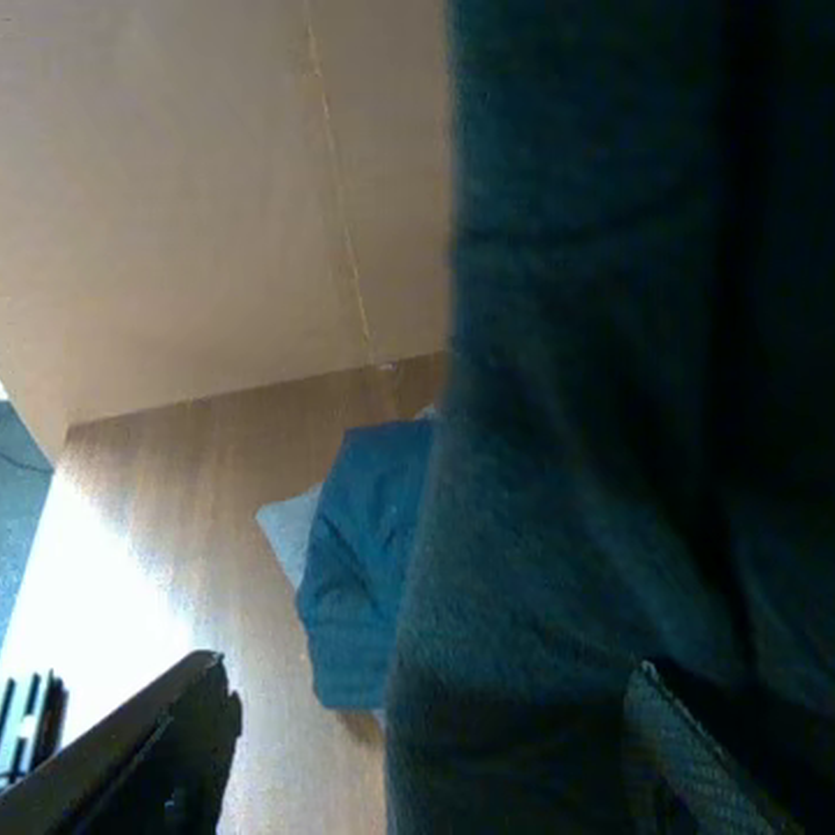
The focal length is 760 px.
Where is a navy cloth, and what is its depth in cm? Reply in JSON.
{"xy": [365, 525], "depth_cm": 58.7}
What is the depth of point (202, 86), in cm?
65.1
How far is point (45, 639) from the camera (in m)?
0.64
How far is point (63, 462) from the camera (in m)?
0.82
